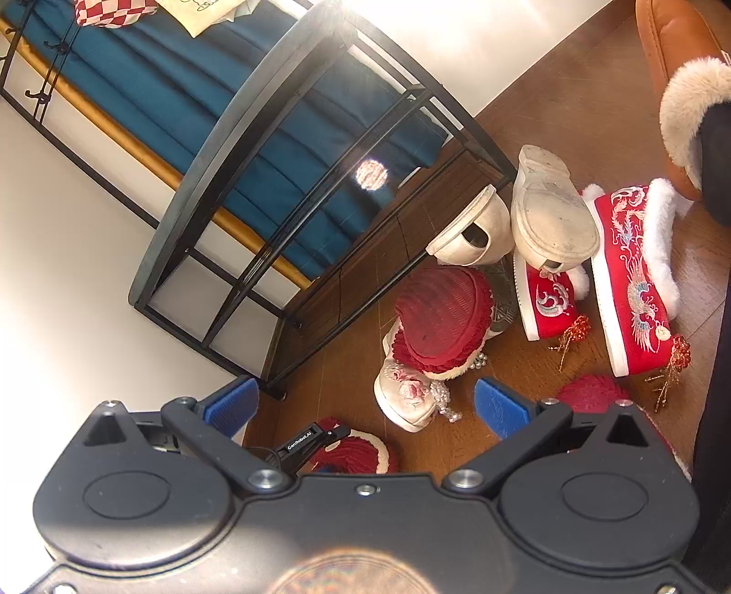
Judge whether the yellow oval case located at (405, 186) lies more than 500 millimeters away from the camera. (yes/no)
no yellow oval case in this image
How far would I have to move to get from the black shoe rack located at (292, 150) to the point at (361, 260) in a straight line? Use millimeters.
396 millimeters
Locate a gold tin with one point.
can't see any gold tin
